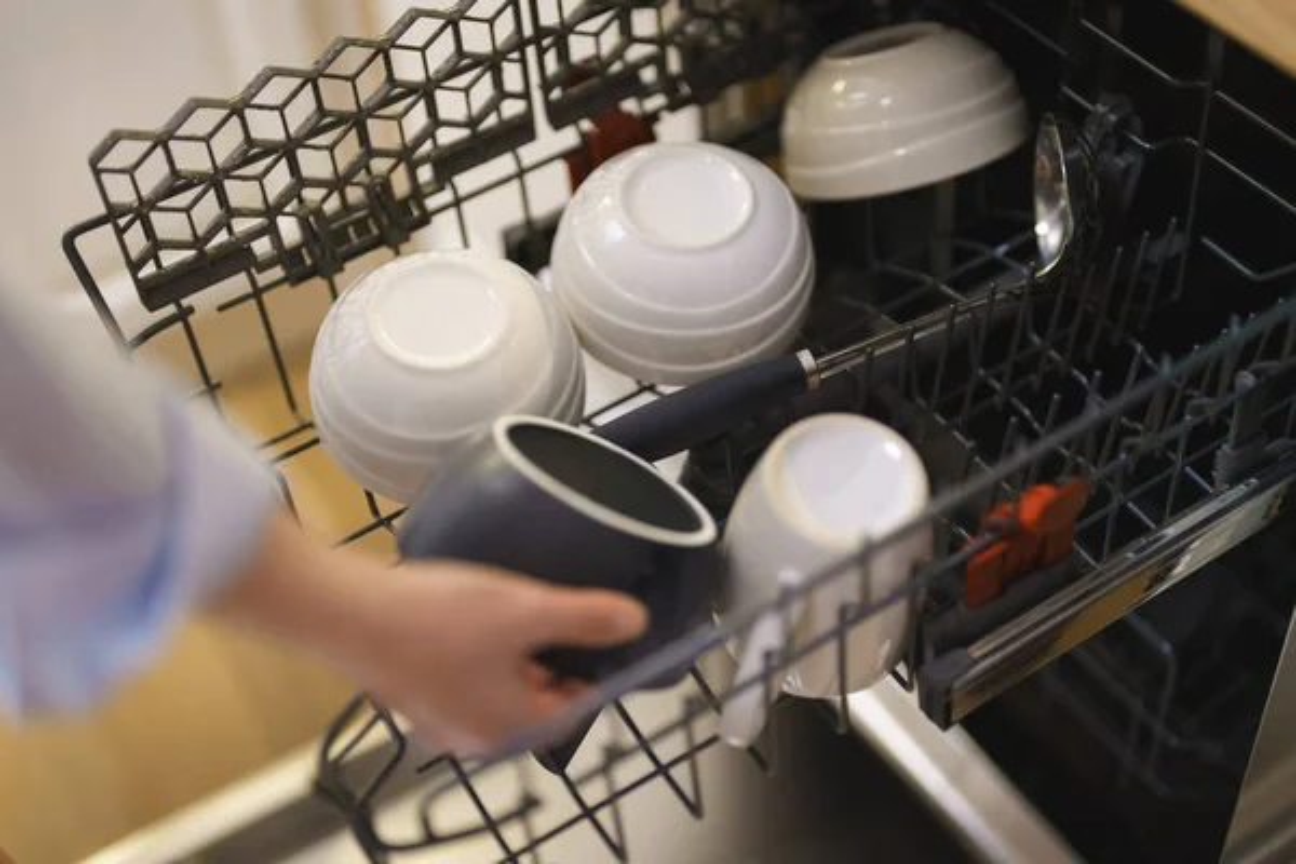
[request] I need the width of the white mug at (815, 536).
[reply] In reality, the white mug at (815, 536) is 74mm wide.
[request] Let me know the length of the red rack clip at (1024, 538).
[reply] Measured along its longest side, the red rack clip at (1024, 538) is about 69mm.
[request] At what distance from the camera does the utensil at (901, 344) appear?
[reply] In this image, the depth of the utensil at (901, 344) is roughly 1100mm.
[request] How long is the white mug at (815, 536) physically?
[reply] The object referred to as the white mug at (815, 536) is roughly 142mm long.
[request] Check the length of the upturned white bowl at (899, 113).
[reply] The estimated length of the upturned white bowl at (899, 113) is 120mm.
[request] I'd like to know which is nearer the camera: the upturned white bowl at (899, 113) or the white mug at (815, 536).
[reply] The nearer to the camera, of the upturned white bowl at (899, 113) and the white mug at (815, 536), is the white mug.
